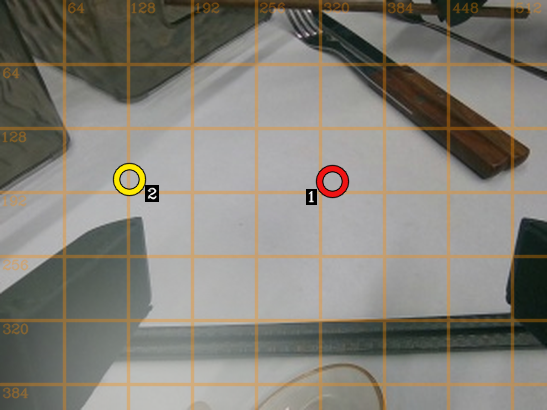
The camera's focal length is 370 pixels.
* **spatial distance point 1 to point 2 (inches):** 3.9
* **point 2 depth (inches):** 7.0
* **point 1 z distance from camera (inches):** 7.2
